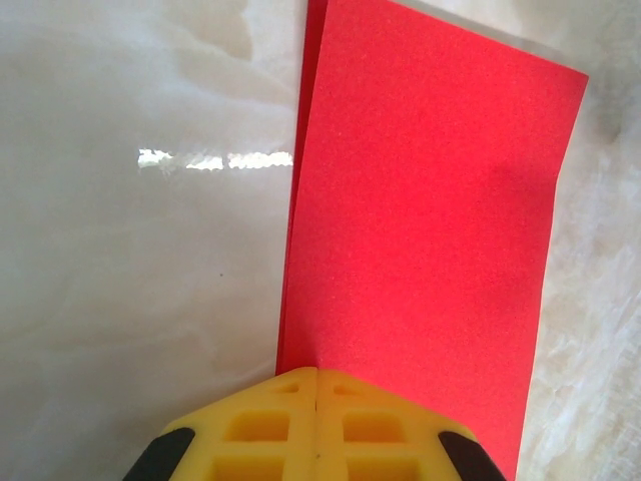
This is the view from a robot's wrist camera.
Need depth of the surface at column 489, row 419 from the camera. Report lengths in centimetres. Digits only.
14.4

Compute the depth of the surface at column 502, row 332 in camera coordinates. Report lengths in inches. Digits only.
5.2

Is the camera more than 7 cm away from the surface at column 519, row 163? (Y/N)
Y.

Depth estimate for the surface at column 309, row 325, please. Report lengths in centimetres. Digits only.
8.7

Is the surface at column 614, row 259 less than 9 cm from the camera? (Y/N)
N.

